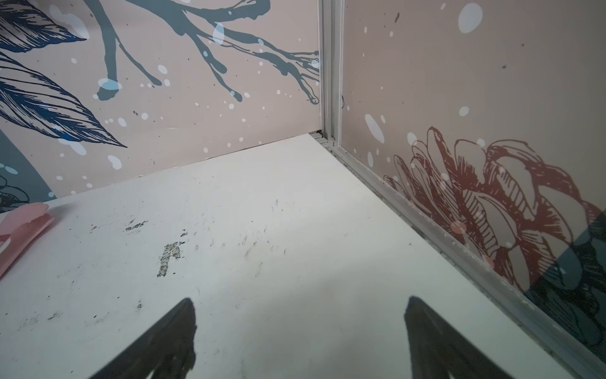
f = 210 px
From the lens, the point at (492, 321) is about 0.180 metres away.
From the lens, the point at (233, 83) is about 0.427 metres away.
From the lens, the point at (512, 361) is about 0.159 metres away.
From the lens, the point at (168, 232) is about 0.289 metres away.
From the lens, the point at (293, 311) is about 0.199 metres away.
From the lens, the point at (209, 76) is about 0.407 metres away.
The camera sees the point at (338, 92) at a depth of 0.471 metres.
